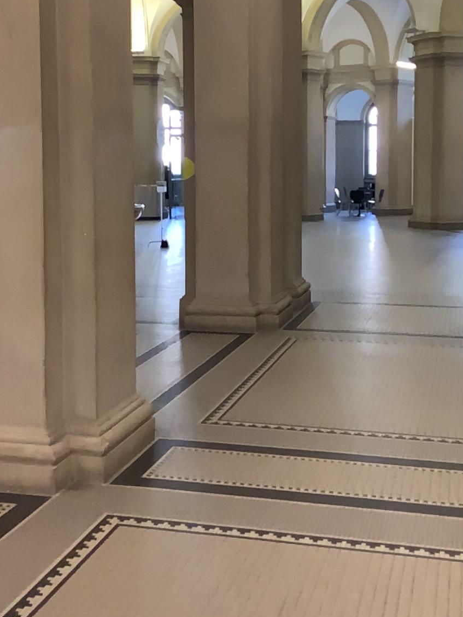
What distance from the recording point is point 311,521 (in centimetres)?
394

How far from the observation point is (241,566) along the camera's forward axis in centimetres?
353

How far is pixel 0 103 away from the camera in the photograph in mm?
4172

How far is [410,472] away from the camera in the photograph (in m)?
4.52

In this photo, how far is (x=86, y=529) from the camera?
153 inches

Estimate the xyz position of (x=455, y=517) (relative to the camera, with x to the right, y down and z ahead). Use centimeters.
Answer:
(99, 92, 397)

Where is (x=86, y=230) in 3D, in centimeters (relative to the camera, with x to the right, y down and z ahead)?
(-72, -39, 433)

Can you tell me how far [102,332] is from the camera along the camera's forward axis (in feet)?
14.7

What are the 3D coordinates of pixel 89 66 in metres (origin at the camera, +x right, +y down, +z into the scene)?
(-0.69, -1.18, 4.18)

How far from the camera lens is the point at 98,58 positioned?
4.19 meters

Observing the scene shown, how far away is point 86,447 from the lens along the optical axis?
4.43 metres

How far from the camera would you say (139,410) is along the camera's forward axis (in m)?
4.78
